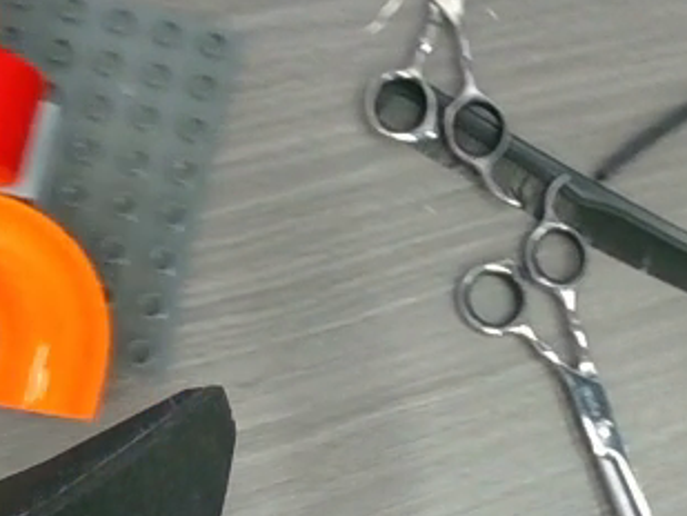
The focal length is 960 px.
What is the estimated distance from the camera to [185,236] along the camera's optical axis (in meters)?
0.34

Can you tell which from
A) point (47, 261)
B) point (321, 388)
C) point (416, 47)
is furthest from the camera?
point (416, 47)

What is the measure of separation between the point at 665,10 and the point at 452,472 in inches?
8.40

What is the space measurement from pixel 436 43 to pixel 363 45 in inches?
1.13

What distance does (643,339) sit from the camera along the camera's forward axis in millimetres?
365

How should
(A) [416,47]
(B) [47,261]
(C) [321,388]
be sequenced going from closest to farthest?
(B) [47,261], (C) [321,388], (A) [416,47]

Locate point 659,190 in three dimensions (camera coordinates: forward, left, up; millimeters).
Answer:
(378, -129, 28)

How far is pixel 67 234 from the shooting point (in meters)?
0.32

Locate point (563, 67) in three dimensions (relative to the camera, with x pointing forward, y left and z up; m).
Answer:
(0.383, -0.090, 0.077)

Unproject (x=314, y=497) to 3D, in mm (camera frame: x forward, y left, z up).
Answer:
(341, 9, -84)

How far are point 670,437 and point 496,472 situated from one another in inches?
2.83

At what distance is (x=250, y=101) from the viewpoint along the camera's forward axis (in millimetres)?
365

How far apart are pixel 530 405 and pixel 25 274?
0.582 feet

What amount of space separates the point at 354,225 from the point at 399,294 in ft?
0.10

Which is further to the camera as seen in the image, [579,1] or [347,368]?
[579,1]

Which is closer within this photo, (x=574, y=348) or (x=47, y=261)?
(x=47, y=261)

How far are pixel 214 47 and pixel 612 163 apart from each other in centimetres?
15.8

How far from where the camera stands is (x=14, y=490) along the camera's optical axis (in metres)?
0.11

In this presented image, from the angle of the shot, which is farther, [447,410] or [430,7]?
[430,7]

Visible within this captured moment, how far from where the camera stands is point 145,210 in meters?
0.34

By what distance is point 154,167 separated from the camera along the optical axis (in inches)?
13.66

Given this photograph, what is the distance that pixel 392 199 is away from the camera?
364mm

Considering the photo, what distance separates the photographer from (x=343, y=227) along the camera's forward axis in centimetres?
36.0
